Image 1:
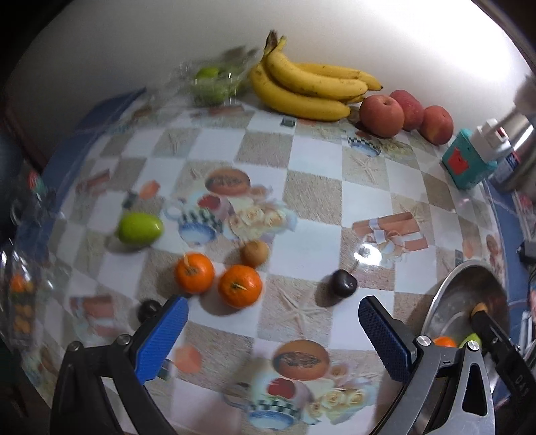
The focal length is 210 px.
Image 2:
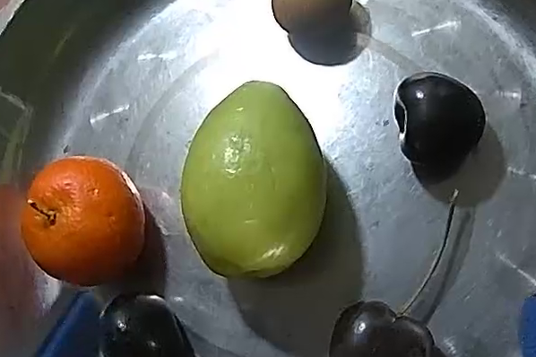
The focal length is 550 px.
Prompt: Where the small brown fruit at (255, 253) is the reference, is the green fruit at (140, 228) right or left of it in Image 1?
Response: left

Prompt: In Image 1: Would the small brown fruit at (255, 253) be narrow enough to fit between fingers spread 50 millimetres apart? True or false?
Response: true

